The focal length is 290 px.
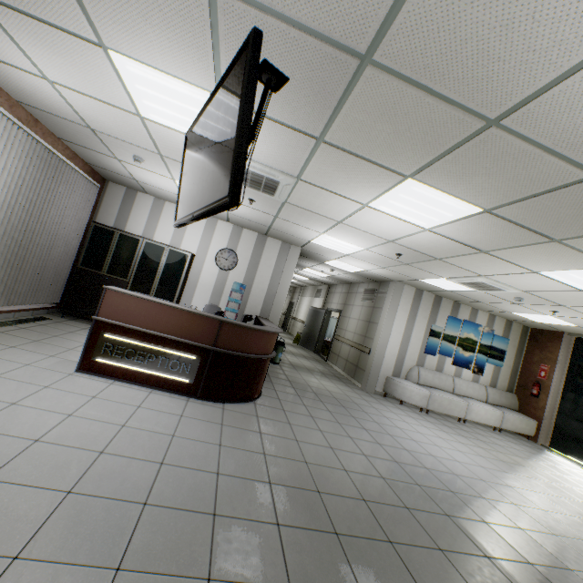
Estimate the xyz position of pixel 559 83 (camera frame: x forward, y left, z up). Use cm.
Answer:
(166, -152, 118)

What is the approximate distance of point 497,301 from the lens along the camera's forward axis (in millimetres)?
7184

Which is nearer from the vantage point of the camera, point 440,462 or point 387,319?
point 440,462

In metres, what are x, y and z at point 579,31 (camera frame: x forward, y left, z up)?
(1.39, -1.37, 1.24)

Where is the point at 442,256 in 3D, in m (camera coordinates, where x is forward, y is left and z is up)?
(5.16, -2.67, 0.62)

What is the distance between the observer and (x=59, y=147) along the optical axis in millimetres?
5180

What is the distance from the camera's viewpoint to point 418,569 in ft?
7.34

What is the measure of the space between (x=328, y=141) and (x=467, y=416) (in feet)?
27.4

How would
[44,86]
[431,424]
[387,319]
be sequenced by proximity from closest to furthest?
[44,86] < [431,424] < [387,319]

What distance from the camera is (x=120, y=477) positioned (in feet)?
7.39

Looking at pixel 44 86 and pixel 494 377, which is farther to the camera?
pixel 494 377

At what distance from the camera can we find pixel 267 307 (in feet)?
25.5

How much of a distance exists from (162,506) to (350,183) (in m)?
3.60

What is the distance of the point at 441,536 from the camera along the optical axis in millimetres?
2736

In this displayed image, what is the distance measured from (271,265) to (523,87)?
6.36m

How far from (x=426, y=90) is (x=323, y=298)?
12788 mm

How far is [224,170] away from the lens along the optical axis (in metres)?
1.61

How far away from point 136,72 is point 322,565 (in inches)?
169

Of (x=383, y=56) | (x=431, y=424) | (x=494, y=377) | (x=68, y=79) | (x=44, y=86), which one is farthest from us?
(x=494, y=377)

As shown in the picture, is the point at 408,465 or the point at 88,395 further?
the point at 408,465

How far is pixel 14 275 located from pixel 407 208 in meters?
6.31

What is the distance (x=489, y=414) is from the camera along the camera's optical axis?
8.09 m

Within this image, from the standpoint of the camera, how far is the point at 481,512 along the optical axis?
11.2 feet
